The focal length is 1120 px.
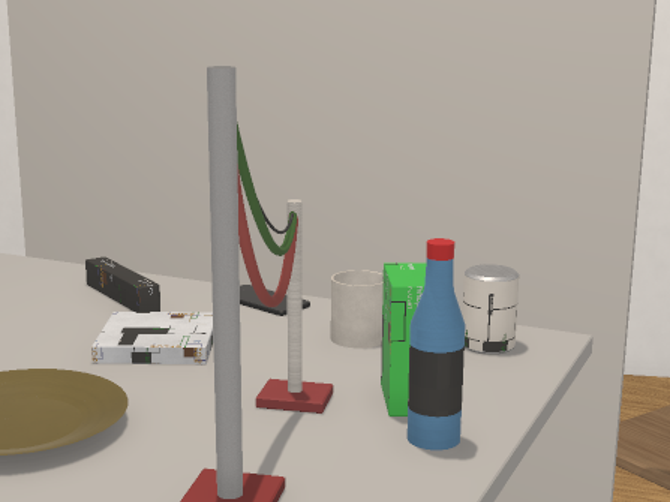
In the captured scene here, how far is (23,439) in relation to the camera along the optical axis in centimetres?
124.3

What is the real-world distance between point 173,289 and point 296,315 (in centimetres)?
53.5

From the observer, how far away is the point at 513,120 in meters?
1.837

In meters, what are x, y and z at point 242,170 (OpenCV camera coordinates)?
(-0.090, -0.078, 1.078)

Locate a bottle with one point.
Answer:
(436, 355)

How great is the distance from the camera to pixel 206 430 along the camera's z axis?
1.283 m

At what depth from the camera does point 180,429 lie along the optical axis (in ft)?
4.219

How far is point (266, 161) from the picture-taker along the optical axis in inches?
80.25

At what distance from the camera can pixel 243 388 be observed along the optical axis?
4.621 ft

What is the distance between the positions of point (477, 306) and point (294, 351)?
305mm

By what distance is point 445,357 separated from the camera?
121.2cm

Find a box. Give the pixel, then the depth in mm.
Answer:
[123,285], 1723 mm

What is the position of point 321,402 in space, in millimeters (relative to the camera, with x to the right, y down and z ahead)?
(-16, 181, 1331)

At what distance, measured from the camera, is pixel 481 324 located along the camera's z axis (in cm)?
152.7

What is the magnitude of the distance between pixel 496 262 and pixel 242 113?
21.06 inches

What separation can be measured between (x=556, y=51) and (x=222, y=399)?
3.170 ft

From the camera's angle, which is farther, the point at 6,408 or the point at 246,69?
the point at 246,69

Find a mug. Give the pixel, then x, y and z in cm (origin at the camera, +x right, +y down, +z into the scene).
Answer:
(357, 309), at (3.1, 8.1, 154.4)
